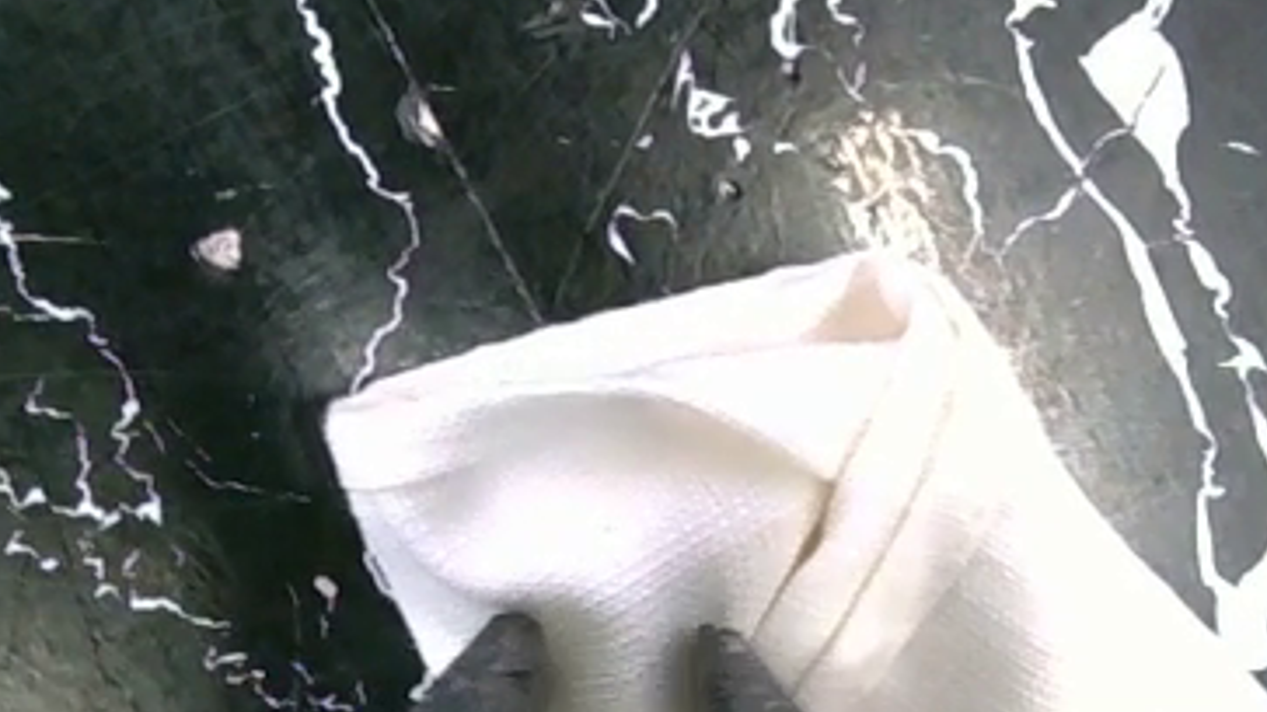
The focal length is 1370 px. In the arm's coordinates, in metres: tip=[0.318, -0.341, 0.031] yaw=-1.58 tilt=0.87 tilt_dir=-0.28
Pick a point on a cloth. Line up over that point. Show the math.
Cloth: pixel (801, 458)
Spot straight below the gripper: (629, 664)
Gap right in the picture ≈ 0.017 m
Gap up in the picture ≈ 0.022 m
Picture right, in the arm's axes = (cos(yaw), sin(yaw)) = (cos(-1.58), sin(-1.58)) = (-0.009, -1.000)
Picture up, in the arm's axes = (-sin(yaw), cos(yaw)) = (1.000, -0.009)
Move = gap right × picture right + gap up × picture up = 0.017 × (-0.009, -1.000) + 0.022 × (1.000, -0.009) = (0.022, -0.017) m
Target = tip + move = (0.318, -0.341) + (0.022, -0.017) = (0.340, -0.358) m
Length of the move = √(0.022² + (-0.017)²) = 0.028 m
Lined up to begin with (within 0.02 m)? 0.028 ≥ 0.02, so no
